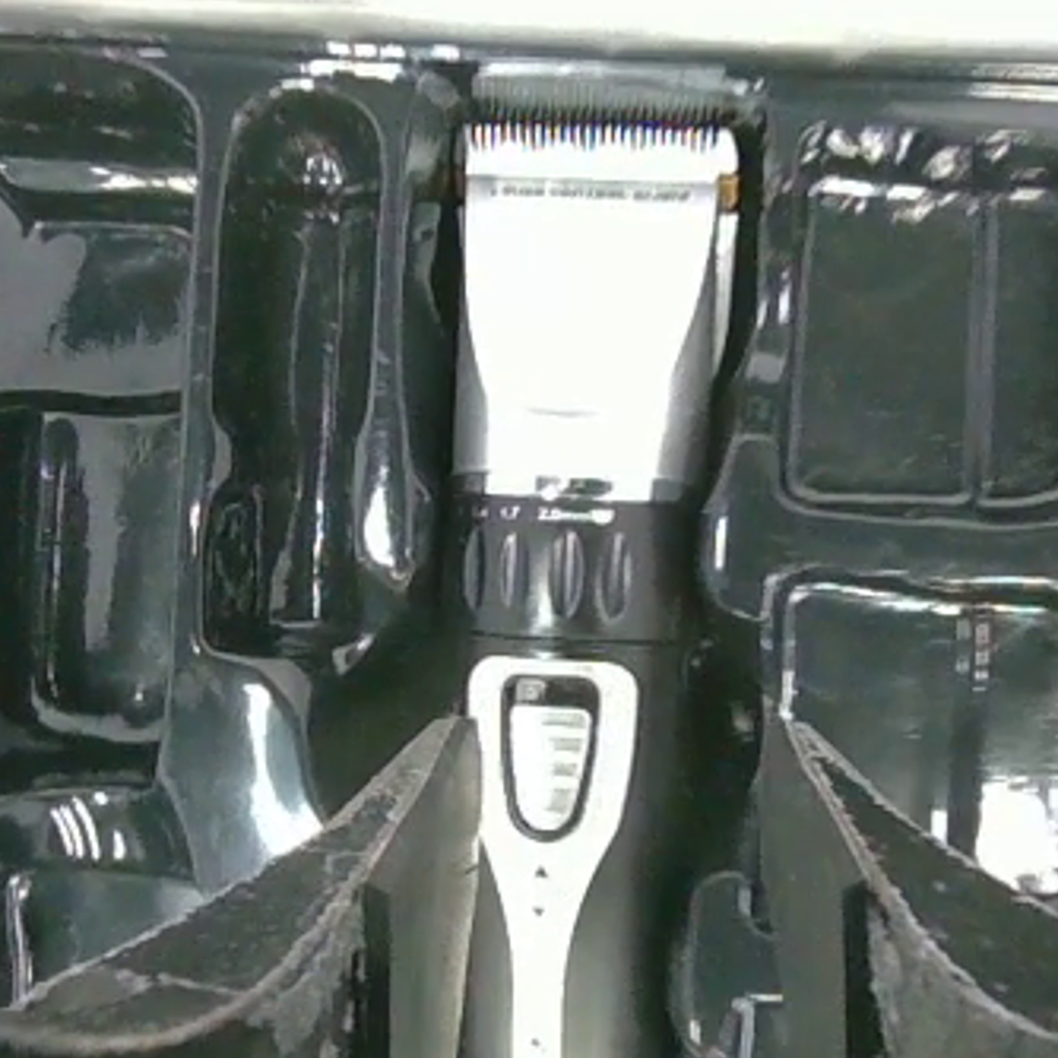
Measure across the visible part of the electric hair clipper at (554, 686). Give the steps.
Real span ≈ 3.1 cm
Edge pixels: (466, 684), (682, 689)
Span in the image = √((682 − 466)² + (689 − 684)²) = 216 px
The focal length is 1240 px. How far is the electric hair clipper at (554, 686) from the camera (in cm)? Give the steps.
Distance from the camera = focal length × real span ÷ span in the image = 1240 × 3.1 ÷ 216 = 17.8 cm
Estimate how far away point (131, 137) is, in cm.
19.6
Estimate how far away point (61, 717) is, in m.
0.199
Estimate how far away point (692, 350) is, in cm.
18.0
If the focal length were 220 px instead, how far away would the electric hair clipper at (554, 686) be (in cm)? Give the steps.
Distance from the camera = focal length × real span ÷ span in the image = 220 × 3.1 ÷ 216 = 3.2 cm
